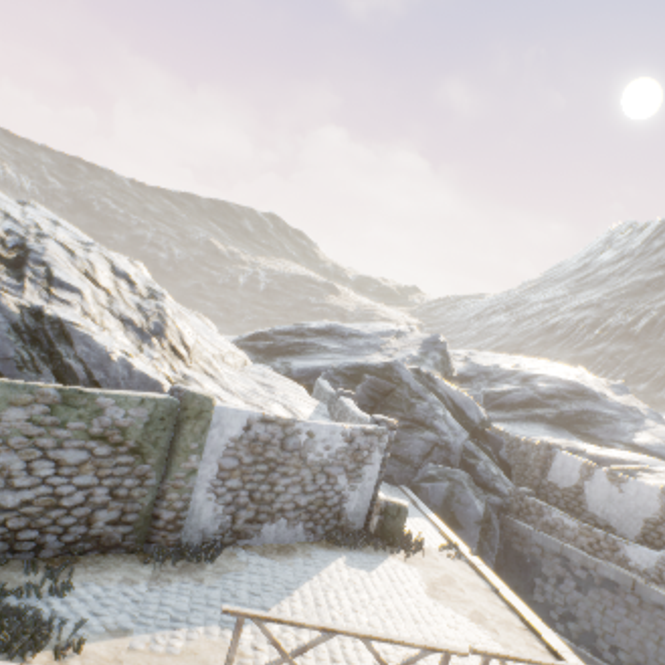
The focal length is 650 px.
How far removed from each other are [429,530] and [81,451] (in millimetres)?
11514

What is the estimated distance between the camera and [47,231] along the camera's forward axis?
2255cm

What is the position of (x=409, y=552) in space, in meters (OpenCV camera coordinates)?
(2.04, 5.88, 16.38)

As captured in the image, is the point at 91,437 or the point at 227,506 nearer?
the point at 91,437

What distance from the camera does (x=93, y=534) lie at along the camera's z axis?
11.6 meters

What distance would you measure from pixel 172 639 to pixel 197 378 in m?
11.1

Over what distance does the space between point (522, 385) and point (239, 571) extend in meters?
27.4

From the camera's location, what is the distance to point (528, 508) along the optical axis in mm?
23897

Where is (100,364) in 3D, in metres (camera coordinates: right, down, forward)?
(-4.78, 0.78, 13.81)

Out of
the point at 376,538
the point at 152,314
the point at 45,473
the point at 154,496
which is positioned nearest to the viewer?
the point at 45,473

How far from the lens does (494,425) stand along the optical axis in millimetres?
29532

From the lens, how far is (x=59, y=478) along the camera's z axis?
36.2 feet

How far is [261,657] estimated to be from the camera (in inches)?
367

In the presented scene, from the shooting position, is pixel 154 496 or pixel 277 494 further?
pixel 277 494

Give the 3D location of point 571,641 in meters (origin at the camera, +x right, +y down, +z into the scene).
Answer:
(8.14, 10.62, 20.48)

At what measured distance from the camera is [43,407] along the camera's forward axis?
10691 millimetres

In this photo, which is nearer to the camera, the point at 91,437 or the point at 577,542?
the point at 91,437

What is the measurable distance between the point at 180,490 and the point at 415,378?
16.5 meters

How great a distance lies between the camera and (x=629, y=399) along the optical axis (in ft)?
128

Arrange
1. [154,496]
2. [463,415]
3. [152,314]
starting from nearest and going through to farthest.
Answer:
[154,496], [152,314], [463,415]

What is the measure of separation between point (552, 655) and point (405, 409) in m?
14.7

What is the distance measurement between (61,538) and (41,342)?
432cm

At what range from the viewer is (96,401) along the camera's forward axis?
11248 millimetres
